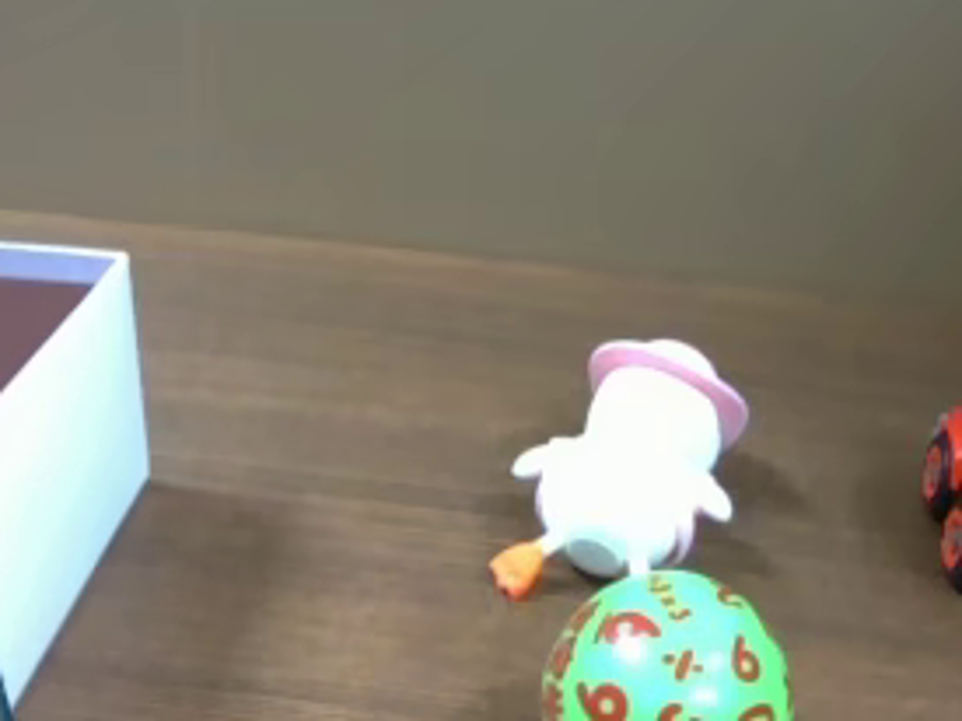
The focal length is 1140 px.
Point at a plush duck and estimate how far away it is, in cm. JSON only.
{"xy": [624, 477], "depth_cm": 38.0}
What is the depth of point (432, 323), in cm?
54.7
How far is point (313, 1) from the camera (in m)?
0.573
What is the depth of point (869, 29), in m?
0.570
